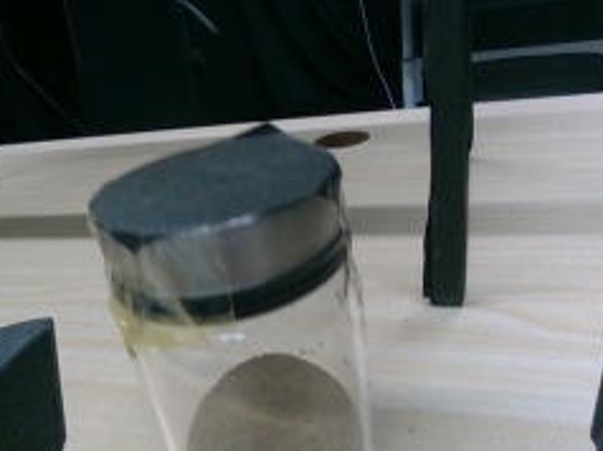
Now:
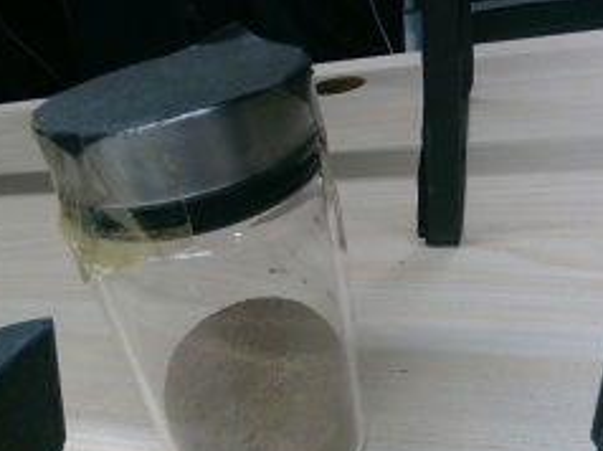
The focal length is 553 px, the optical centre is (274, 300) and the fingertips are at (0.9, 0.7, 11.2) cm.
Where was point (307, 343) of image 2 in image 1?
[323, 406]
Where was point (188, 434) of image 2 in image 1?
out of view
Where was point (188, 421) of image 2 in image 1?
out of view
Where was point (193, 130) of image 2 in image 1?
[241, 234]
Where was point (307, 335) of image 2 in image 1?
[324, 399]
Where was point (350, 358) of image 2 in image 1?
[365, 425]
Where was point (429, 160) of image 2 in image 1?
[435, 226]
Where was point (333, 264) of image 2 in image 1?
[353, 341]
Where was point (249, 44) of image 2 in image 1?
[282, 143]
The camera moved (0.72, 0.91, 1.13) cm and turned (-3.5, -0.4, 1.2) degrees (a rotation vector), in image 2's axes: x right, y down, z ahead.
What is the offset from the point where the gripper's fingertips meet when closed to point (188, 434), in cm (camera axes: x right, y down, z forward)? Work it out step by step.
Same point in image 1: out of view, so can't triangulate
Depth ≈ 13.2 cm
Right of the camera = (x − centre x) × depth / focal length = (188 − 274) × 13.2 / 553 = -2.1 cm
Down from the camera = (y − centre y) × depth / focal length = (434 − 300) × 13.2 / 553 = 3.2 cm
From the fingertips = (right, down, depth) − fingertips = (-2.1, 3.2, 13.2) − (0.9, 0.7, 11.2) = (-3.0, 2.5, 2.0) cm
Would the fingertips close on that exact spot? no
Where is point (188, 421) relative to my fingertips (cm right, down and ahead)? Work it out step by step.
Same point in image 1: out of view, so can't triangulate
Depth ≈ 12.8 cm
Right of the camera = (x − centre x) × depth / focal length = (188 − 274) × 12.8 / 553 = -2.0 cm
Down from the camera = (y − centre y) × depth / focal length = (421 − 300) × 12.8 / 553 = 2.8 cm
From the fingertips = (right, down, depth) − fingertips = (-2.0, 2.8, 12.8) − (0.9, 0.7, 11.2) = (-2.9, 2.1, 1.6) cm
Would the fingertips close on that exact spot? no
